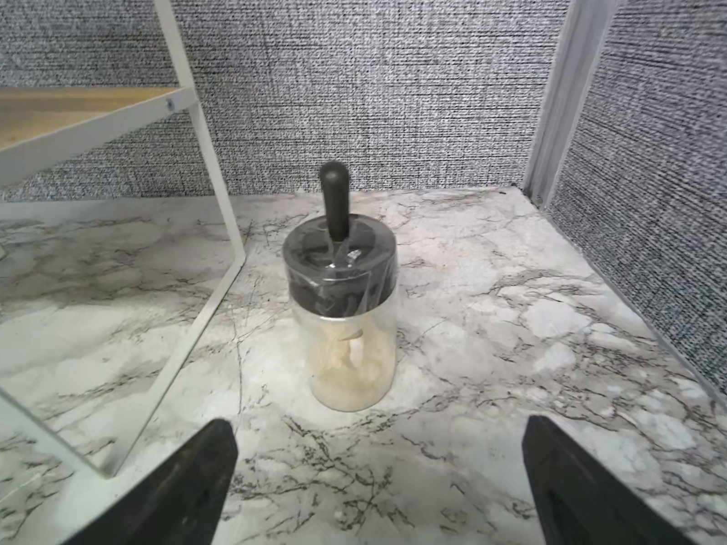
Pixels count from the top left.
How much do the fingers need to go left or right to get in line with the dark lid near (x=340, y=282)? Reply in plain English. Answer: Compared with the fingertips, the dark lid near (x=340, y=282) sits off to the side by 20 mm left.
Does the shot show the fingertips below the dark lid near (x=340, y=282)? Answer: Yes.
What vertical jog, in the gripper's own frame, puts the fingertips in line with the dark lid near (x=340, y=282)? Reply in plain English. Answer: Aligning the fingers with the dark lid near (x=340, y=282), as seen in the wrist camera, takes a vertical move of 16 mm up.
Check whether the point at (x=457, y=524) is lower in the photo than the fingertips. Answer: Yes.
